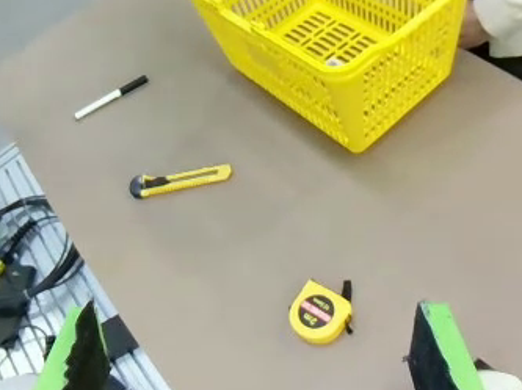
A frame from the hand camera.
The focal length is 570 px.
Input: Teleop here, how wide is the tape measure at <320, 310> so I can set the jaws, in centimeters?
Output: 6.5cm
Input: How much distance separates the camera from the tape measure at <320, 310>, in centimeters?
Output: 57.7cm
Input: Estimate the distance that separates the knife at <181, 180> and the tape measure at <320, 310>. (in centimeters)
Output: 27.5cm
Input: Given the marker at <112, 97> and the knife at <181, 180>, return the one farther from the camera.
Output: the marker
